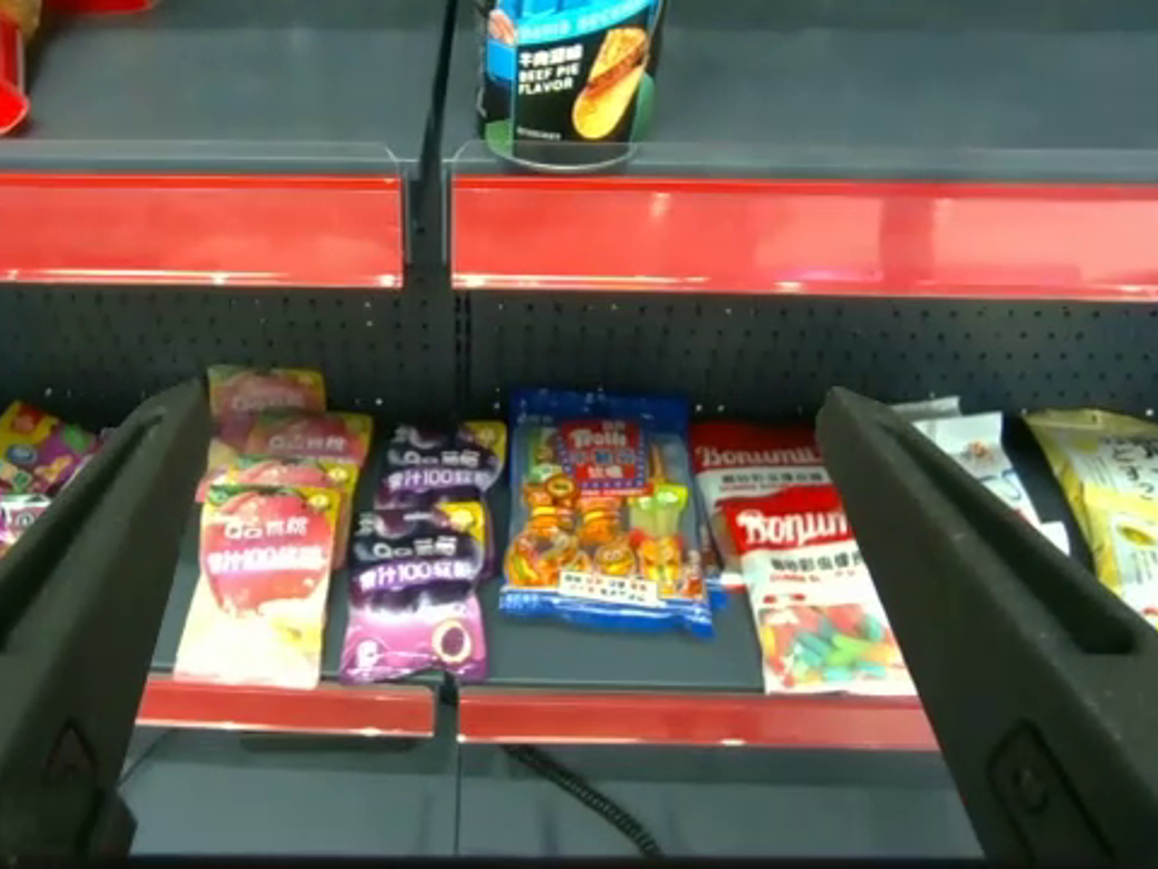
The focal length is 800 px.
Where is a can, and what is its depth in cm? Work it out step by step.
Pixel: (570, 49)
Edges: (481, 85), (652, 85)
Span in pixels = 652 - 481 = 171 px
Physical span ≈ 5.9 cm
Depth = focal length · physical span / span in pixels = 800 · 5.9 / 171 = 27.6 cm
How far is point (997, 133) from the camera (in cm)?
29.7
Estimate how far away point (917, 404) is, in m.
0.75
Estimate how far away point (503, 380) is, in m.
0.75
